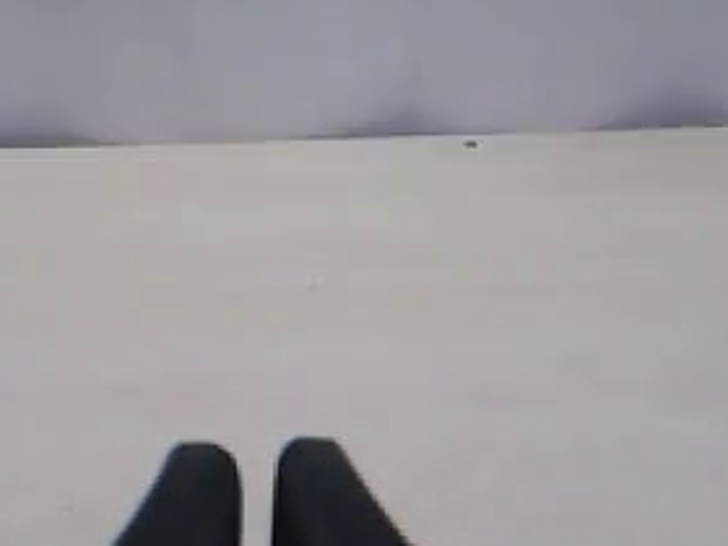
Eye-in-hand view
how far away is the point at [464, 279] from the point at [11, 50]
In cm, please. 28.5 centimetres
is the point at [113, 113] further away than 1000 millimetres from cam No
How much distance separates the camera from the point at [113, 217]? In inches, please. 26.0 inches
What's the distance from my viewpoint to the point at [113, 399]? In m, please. 0.525 metres
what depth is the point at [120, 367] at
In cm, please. 54.5 centimetres
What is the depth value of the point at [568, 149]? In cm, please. 74.7 centimetres
